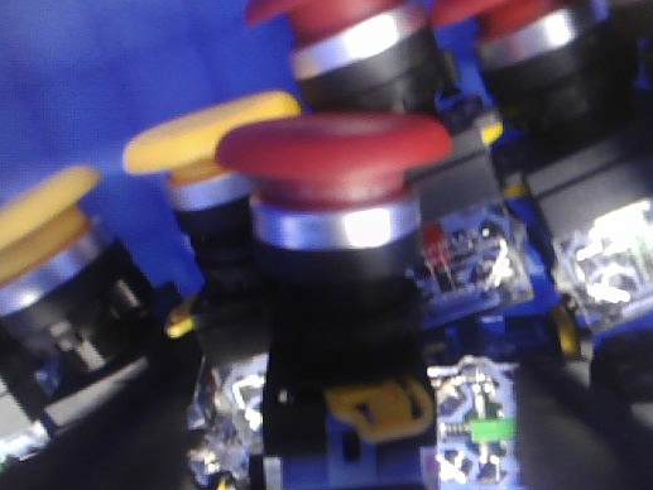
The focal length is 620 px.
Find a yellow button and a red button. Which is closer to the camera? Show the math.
Yellow button: at (183, 142), depth ≈ 11.2 cm
Red button: at (321, 161), depth ≈ 8.7 cm
Depths: 8.7 < 11.2
Closer to the camera: red button
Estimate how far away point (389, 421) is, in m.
0.100
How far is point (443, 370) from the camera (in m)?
0.134
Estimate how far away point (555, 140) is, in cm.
12.1
